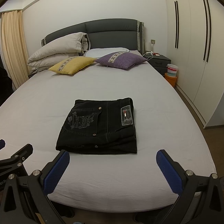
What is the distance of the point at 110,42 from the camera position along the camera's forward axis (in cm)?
172.6

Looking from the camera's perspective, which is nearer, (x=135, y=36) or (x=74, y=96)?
(x=74, y=96)

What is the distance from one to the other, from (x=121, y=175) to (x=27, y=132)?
47.8 centimetres

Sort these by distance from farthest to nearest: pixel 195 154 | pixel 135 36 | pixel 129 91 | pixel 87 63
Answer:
pixel 135 36 > pixel 87 63 > pixel 129 91 > pixel 195 154

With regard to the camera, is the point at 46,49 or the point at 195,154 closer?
the point at 195,154

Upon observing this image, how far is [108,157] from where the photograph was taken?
11.69 inches

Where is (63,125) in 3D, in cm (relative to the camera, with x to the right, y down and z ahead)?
(-18.2, 4.7, 37.1)

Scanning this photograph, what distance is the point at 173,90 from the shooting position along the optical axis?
603 mm

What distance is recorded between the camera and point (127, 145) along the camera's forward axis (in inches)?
12.16

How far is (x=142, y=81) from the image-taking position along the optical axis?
2.357ft

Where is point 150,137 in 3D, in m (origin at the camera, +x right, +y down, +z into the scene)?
(0.134, 0.086, 0.343)

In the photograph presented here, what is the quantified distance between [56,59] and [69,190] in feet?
5.720

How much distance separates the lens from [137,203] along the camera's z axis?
0.184 m

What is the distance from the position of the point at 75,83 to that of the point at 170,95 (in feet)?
2.205

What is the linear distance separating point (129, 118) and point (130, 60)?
0.796 m

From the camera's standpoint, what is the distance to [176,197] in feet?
0.563

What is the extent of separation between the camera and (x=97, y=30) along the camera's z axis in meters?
1.632
